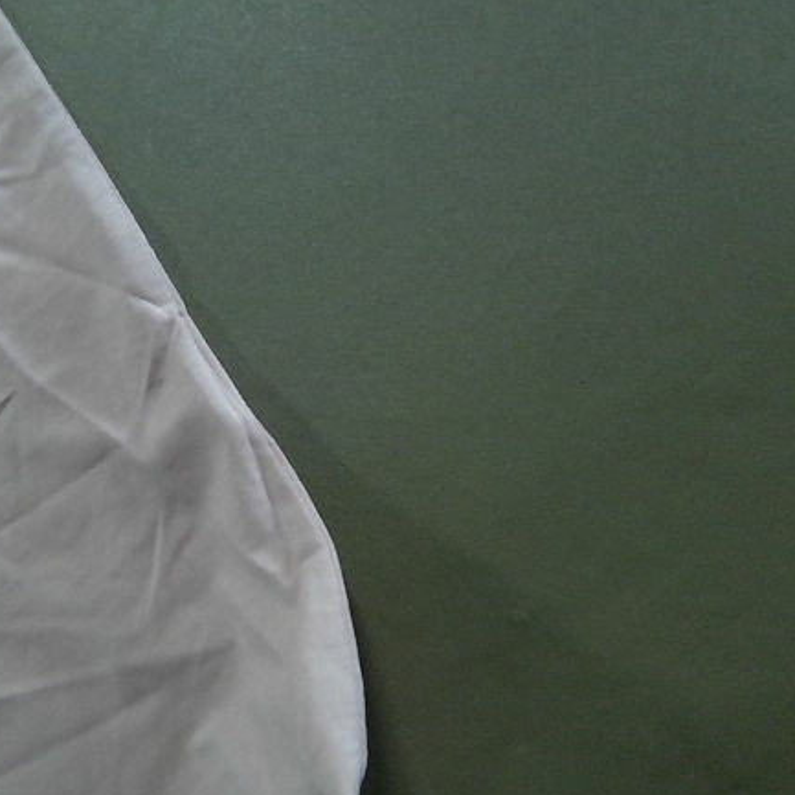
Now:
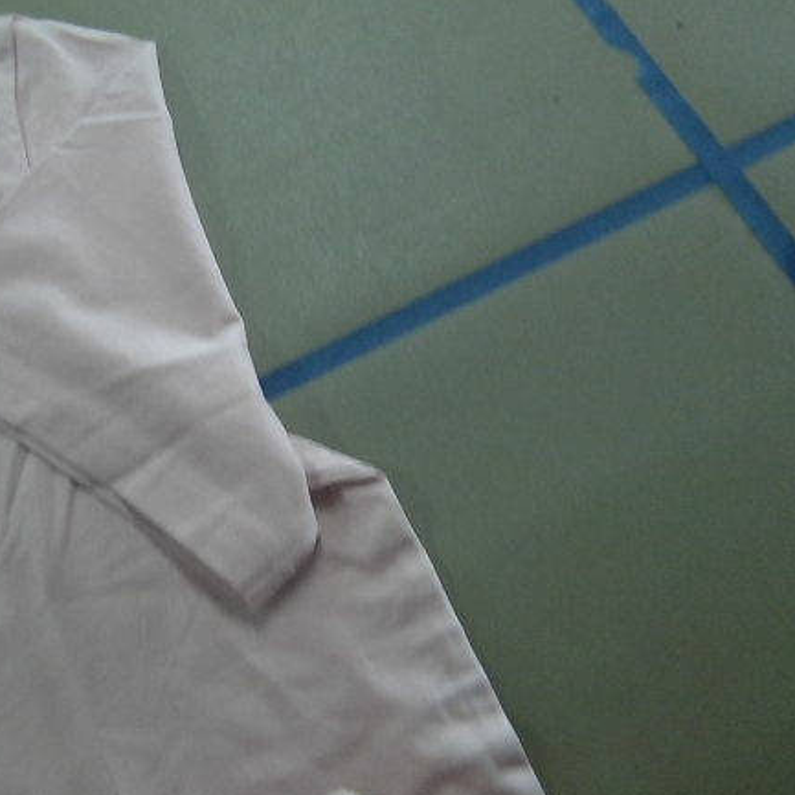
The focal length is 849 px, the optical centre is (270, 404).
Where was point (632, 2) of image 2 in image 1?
out of view
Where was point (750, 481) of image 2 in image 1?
out of view
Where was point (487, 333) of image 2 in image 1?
out of view
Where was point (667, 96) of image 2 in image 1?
out of view
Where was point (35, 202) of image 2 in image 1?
out of view
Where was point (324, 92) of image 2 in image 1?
out of view
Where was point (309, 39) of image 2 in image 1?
out of view
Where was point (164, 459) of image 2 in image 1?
out of view
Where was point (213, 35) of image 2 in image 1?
out of view
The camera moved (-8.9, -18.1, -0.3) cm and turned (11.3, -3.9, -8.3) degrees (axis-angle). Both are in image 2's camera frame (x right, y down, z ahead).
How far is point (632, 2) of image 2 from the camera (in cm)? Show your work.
Same point in image 1: out of view, so can't triangulate
Estimated depth ≈ 32.6 cm
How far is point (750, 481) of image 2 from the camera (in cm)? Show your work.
Same point in image 1: out of view, so can't triangulate
Estimated depth ≈ 26.3 cm
